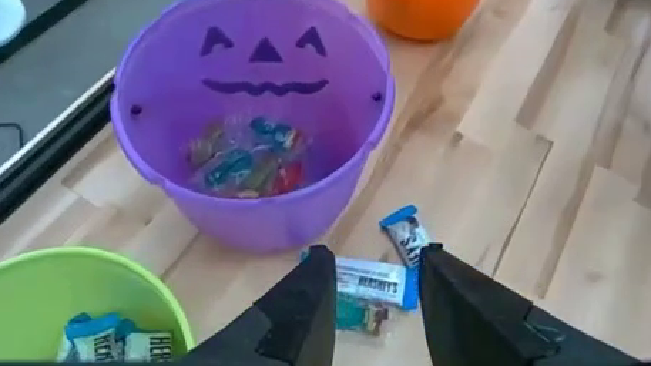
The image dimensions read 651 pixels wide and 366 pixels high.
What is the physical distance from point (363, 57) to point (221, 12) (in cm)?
10.9

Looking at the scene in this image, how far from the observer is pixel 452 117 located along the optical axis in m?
0.451

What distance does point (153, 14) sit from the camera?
163.6cm

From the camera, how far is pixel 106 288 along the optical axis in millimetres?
288

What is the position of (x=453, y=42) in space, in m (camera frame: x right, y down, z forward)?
(0.139, -0.153, 0.498)

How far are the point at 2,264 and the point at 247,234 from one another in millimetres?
134

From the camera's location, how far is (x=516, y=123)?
452mm

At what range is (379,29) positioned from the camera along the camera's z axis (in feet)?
1.636

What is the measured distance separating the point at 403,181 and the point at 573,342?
14.00 inches

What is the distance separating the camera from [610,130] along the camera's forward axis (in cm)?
45.6

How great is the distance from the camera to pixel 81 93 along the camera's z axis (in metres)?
1.465

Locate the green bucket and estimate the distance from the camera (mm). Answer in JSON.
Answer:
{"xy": [20, 316], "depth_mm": 276}

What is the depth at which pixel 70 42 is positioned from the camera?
156.1 cm

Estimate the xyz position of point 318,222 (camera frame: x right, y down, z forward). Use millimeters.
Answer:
(-5, 29, 334)

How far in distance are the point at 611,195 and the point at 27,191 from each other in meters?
0.514

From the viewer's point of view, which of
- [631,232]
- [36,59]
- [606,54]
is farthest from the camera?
[36,59]

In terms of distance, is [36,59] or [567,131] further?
[36,59]

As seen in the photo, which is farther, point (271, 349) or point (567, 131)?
point (567, 131)
